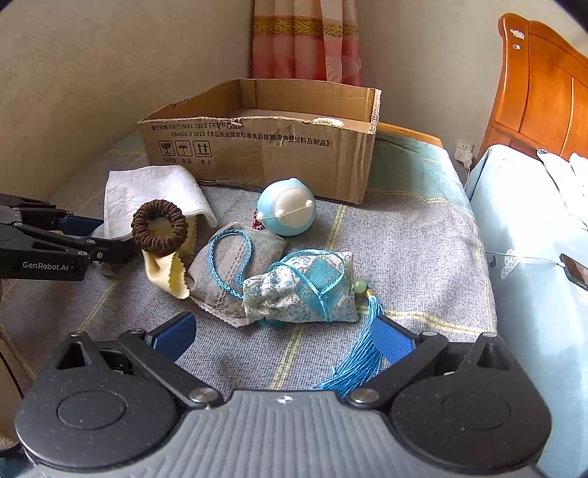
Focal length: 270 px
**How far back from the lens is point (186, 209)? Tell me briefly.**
Estimated at 21.2 centimetres.

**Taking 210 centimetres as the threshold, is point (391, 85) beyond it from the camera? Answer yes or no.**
No.

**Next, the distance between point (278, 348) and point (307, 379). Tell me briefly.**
They're about 2.7 centimetres apart.

